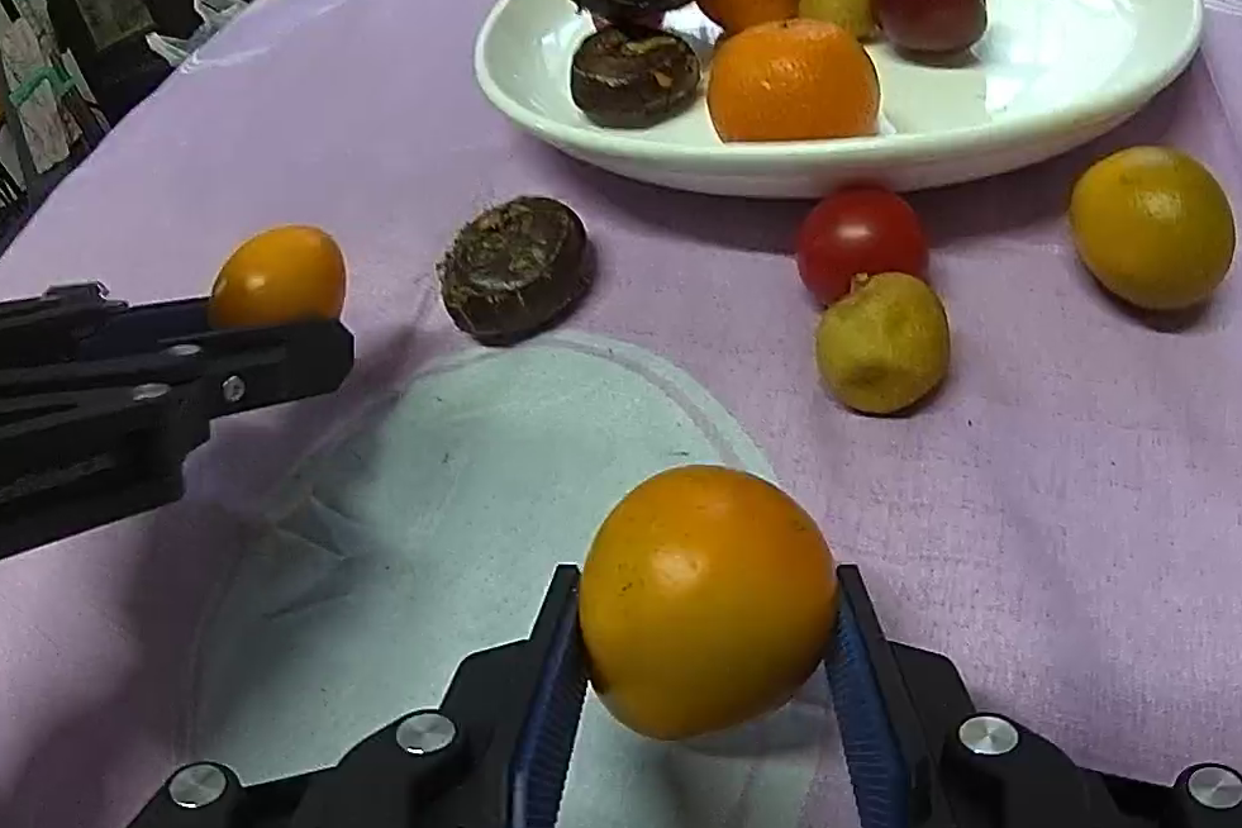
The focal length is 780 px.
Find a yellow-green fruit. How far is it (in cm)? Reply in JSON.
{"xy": [884, 342], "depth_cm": 15.0}
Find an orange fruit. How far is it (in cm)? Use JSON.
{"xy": [708, 588], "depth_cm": 9.8}
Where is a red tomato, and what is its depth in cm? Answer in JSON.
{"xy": [856, 233], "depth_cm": 16.8}
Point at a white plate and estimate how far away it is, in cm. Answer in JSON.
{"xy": [1095, 15], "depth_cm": 23.2}
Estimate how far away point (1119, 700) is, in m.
0.116
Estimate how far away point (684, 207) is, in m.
0.220
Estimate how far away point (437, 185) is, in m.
0.259
